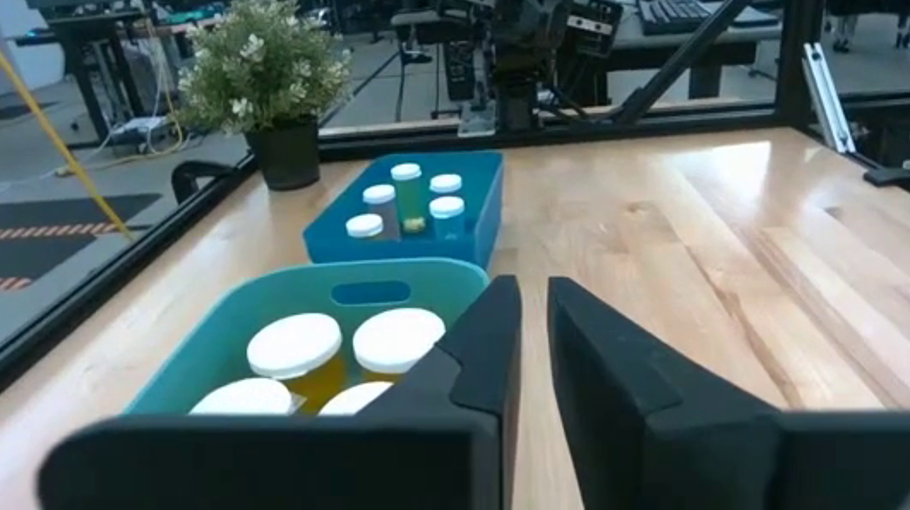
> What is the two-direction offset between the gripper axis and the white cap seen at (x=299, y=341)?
Left by 0.102 metres, down by 0.100 metres.
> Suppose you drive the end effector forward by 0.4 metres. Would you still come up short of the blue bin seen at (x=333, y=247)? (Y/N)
N.
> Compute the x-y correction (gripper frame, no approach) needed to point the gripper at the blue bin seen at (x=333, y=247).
Left by 0.115 metres, down by 0.101 metres.
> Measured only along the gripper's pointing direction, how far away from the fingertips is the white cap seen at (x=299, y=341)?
0.137 metres.
